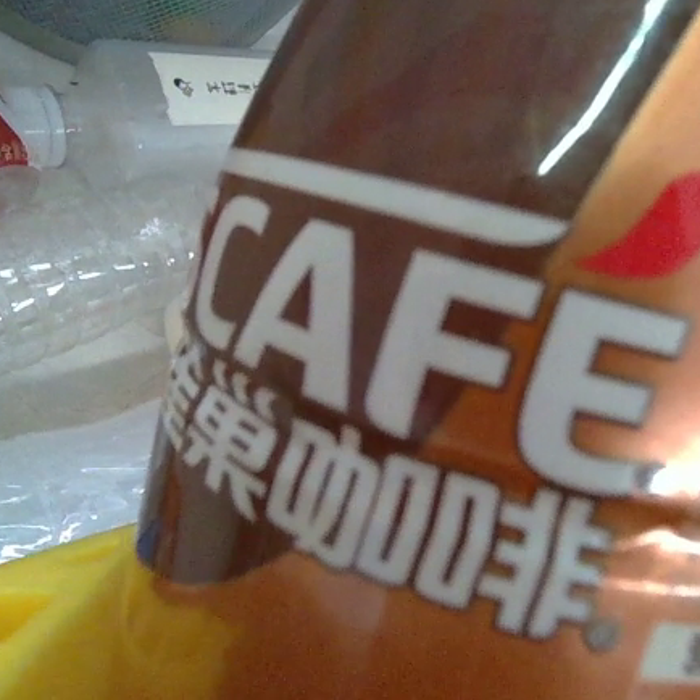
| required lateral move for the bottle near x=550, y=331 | right |
